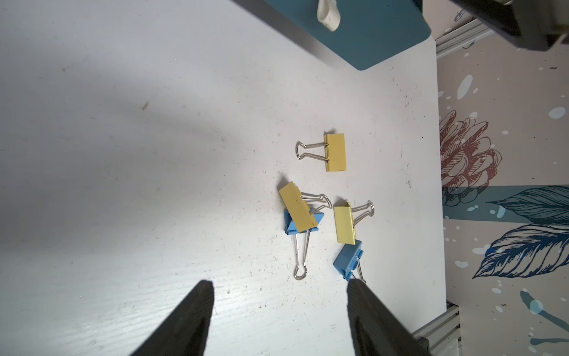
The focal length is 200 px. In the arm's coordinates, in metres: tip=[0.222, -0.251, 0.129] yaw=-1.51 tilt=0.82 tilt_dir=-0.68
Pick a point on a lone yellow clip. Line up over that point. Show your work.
Lone yellow clip: at (335, 152)
Going straight down, the gripper lands at: (207, 242)
Gap right in the picture ≈ 0.171 m
Gap up in the picture ≈ 0.100 m
Picture right, in the arm's axes = (cos(yaw), sin(yaw)) = (cos(-1.51), sin(-1.51)) = (0.061, -0.998)
Picture up, in the arm's axes = (-sin(yaw), cos(yaw)) = (0.998, 0.061)
Move = gap right × picture right + gap up × picture up = 0.171 × (0.061, -0.998) + 0.100 × (0.998, 0.061) = (0.110, -0.165) m
Goal = tip + move = (0.222, -0.251) + (0.110, -0.165) = (0.332, -0.416) m
Distance to move = √(0.110² + (-0.165)²) = 0.198 m
Lined up before moving (within 0.02 m)? 0.198 ≥ 0.02, so no
